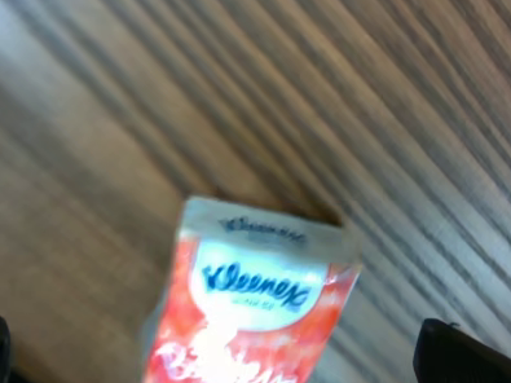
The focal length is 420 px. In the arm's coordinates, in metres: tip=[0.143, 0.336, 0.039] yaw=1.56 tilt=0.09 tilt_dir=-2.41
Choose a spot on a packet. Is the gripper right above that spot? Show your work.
Packet: at (261, 281)
Going straight down, the gripper lands at: (218, 282)
Gap right in the picture ≈ 0.012 m
Gap up in the picture ≈ 0.001 m
Picture right, in the arm's axes = (cos(yaw), sin(yaw)) = (cos(1.56), sin(1.56)) = (0.011, 1.000)
Picture up, in the arm's axes = (-sin(yaw), cos(yaw)) = (-1.000, 0.011)
Move = gap right * picture right + gap up * picture up = 0.012 * (0.011, 1.000) + 0.001 * (-1.000, 0.011) = (-0.001, 0.012) m
New position = tip + move = (0.143, 0.336) + (-0.001, 0.012) = (0.142, 0.348) m
Distance to move = sqrt((-0.001)^2 + 0.012^2) = 0.012 m
Lined up (within 0.02 m)? 0.012 < 0.02, so yes
